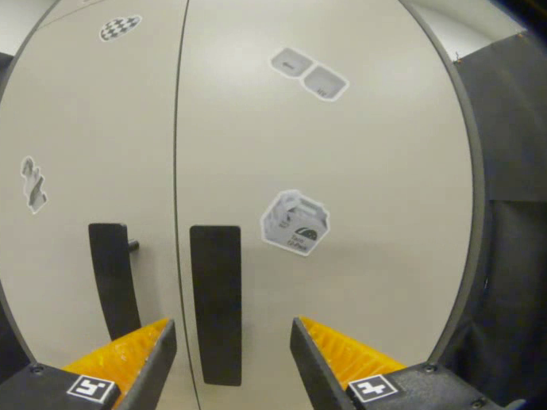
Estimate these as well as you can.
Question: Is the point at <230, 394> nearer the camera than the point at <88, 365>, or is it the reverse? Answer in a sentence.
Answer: That would be the point at <88, 365>.

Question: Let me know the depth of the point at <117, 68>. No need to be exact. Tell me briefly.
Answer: Around 167 mm.

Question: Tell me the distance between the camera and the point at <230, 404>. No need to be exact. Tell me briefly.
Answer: Close to 185 mm.

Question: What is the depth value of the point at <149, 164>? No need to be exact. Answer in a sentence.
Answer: Its depth is about 172 mm.

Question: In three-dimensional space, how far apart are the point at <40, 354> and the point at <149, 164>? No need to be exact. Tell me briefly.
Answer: Around 322 mm, point to point.

